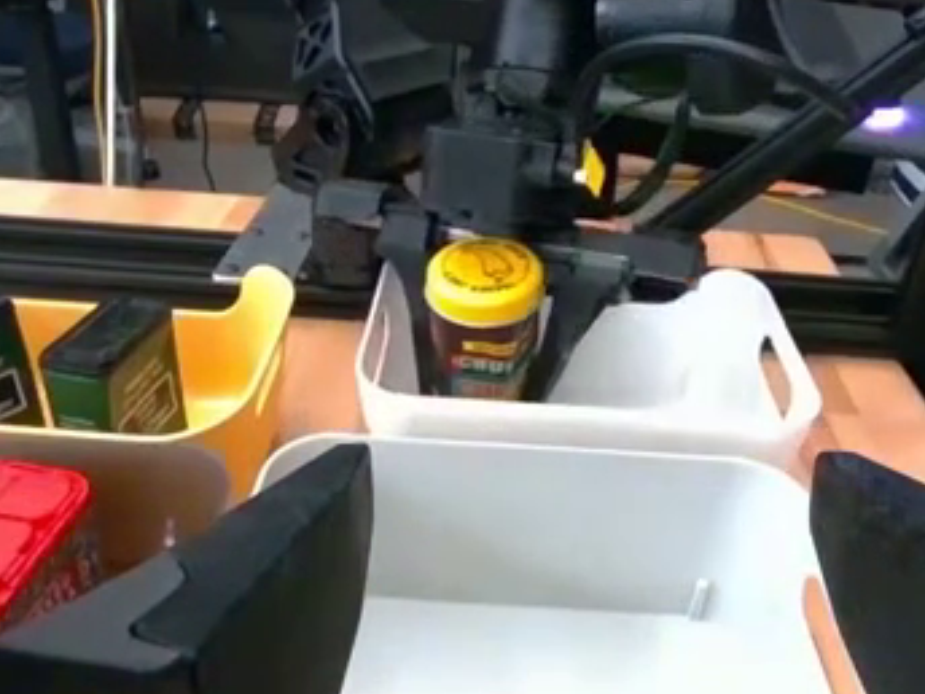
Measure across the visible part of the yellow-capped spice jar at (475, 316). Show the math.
Physical size ≈ 4.4 cm
Opposite edges: (431, 314), (539, 321)
Apparent size = √((539 - 431)² + (321 - 314)²) = 108 px
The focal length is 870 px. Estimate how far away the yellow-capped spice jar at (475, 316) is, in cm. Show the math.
Depth = focal length · physical size / apparent size = 870 · 4.4 / 108 = 35.4 cm
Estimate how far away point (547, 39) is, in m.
0.368
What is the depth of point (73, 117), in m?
2.200
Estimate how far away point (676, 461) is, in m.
0.313
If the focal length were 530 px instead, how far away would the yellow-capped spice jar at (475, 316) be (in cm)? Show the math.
Depth = focal length · physical size / apparent size = 530 · 4.4 / 108 = 21.6 cm
